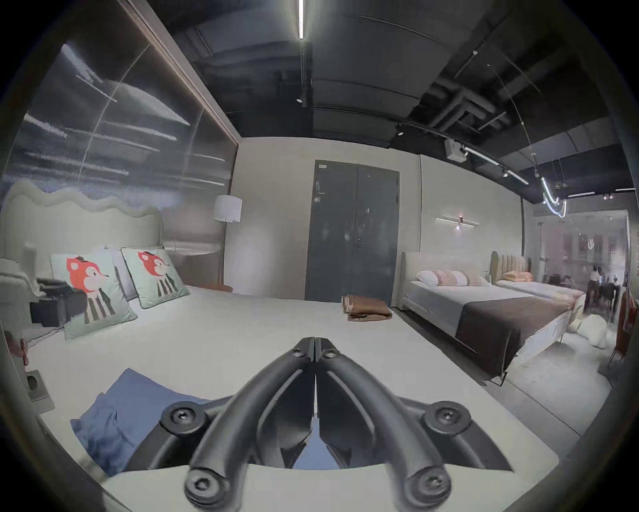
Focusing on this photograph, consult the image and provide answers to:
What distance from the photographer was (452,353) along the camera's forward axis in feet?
4.496

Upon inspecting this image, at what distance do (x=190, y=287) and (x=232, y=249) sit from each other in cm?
165.9

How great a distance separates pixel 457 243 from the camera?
9.766ft

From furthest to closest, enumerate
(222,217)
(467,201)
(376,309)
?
1. (467,201)
2. (222,217)
3. (376,309)

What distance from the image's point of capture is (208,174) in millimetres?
2137

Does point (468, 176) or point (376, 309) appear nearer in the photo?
point (376, 309)

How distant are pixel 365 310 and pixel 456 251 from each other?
305.6 cm

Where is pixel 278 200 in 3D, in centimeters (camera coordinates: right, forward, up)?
(-65.7, 287.6, 90.1)

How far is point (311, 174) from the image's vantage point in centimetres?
287.4

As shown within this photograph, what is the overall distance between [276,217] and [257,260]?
736 millimetres

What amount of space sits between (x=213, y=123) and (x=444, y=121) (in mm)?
3902

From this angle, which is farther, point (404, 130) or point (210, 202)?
point (404, 130)

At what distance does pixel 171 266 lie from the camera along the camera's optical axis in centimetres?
105.8

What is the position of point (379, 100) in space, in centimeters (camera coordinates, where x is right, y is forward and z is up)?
(74.9, 176.9, 195.5)

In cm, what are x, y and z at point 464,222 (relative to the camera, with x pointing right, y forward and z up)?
(283.2, 295.0, 67.9)

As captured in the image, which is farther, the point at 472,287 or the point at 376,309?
the point at 472,287

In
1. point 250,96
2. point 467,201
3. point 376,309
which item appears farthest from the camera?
point 467,201

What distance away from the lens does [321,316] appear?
3.481ft

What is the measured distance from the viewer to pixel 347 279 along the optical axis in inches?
117.57

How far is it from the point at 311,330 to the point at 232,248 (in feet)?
8.159

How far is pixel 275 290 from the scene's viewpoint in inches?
115.40

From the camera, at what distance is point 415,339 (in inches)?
30.39

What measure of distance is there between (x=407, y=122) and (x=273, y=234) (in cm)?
263.7
